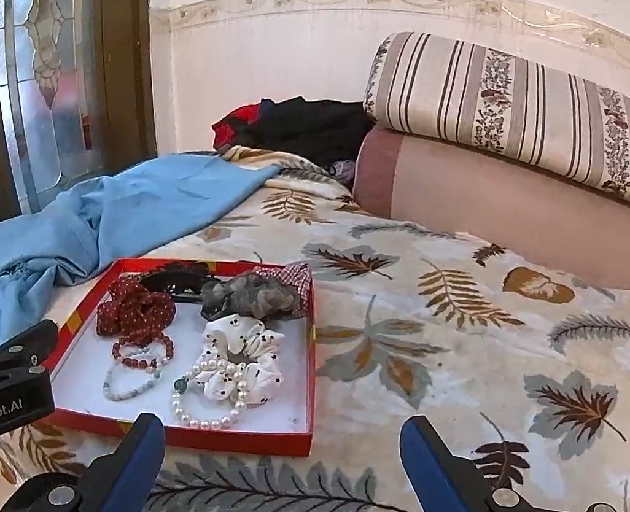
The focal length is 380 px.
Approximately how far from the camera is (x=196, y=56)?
1189 millimetres

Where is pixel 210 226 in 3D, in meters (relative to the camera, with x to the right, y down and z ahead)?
(-0.180, -0.055, 0.641)

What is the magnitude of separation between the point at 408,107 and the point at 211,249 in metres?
0.468

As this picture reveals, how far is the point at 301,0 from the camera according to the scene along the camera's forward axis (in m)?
0.961

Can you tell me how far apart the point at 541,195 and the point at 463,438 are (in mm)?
558

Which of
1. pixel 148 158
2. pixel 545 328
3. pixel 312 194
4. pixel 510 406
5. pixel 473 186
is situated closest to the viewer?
pixel 510 406

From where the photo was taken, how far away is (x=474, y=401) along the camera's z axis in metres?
0.331

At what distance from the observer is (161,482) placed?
9.08 inches

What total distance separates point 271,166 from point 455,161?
408 mm

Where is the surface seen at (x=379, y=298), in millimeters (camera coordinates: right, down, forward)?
(81, 51, 467)

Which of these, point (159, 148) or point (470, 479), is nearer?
point (470, 479)

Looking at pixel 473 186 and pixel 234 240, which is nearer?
pixel 234 240

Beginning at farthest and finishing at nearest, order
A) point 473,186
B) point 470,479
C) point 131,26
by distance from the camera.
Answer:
point 131,26
point 473,186
point 470,479

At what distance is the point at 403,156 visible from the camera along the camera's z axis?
765mm

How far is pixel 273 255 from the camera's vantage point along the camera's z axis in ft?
1.835

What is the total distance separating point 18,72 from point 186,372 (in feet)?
3.532

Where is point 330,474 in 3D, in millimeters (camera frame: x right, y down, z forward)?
(14, 162, 249)

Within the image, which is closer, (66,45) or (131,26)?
(66,45)

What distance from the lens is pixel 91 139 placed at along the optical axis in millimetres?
1075

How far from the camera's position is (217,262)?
0.471m

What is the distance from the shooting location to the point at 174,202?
0.710 m

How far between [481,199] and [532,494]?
1.915ft

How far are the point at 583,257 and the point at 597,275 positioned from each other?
0.051 m
